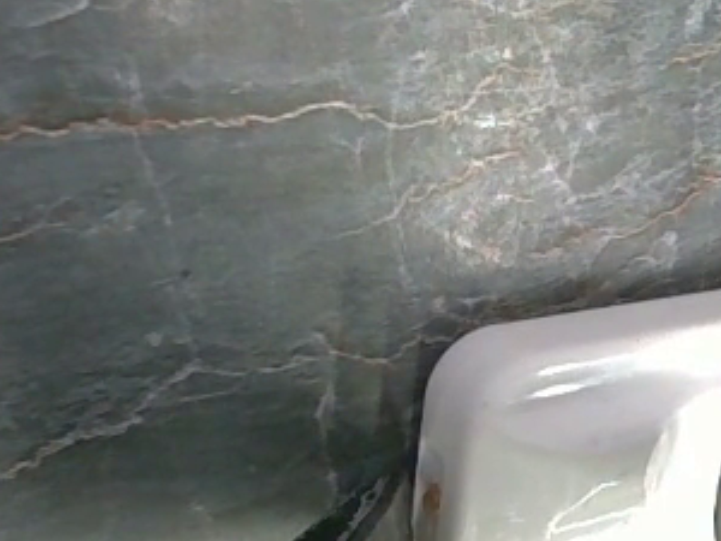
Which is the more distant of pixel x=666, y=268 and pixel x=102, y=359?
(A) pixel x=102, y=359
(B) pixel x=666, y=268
B
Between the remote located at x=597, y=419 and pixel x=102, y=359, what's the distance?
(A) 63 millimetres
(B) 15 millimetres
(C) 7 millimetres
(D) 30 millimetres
A
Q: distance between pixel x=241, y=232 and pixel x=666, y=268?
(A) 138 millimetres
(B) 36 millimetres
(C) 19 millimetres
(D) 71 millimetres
D
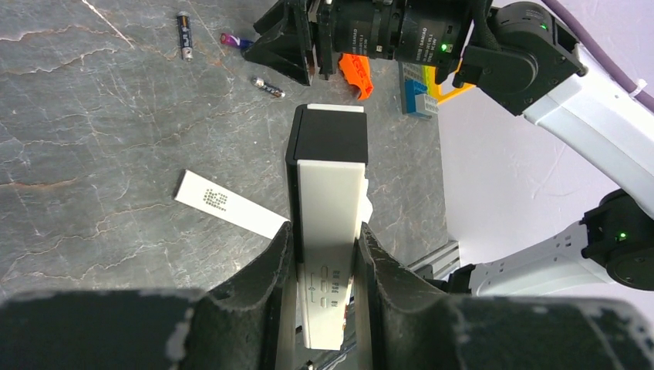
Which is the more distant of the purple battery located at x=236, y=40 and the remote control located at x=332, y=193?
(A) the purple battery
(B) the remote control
A
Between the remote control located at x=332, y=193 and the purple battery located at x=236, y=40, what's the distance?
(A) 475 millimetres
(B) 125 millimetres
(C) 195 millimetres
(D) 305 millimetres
D
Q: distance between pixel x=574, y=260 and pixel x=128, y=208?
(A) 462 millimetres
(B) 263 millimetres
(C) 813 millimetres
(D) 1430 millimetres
A
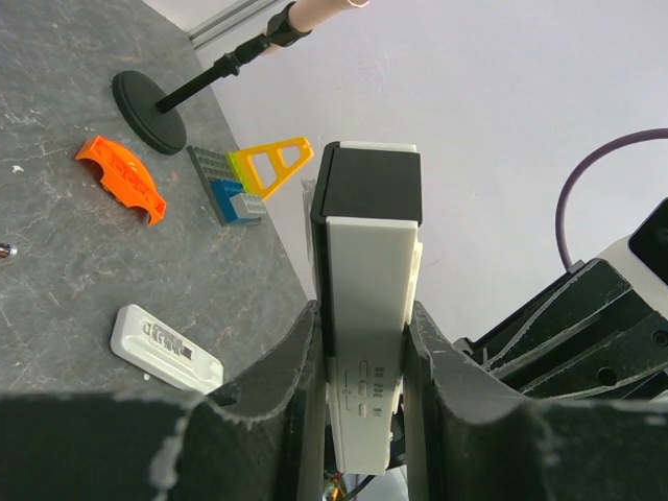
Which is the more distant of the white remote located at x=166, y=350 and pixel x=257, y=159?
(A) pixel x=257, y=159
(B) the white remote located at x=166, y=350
A
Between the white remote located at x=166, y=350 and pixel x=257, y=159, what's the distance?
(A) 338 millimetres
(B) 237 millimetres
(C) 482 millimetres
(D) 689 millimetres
C
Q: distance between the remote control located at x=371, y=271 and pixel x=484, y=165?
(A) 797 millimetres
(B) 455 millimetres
A
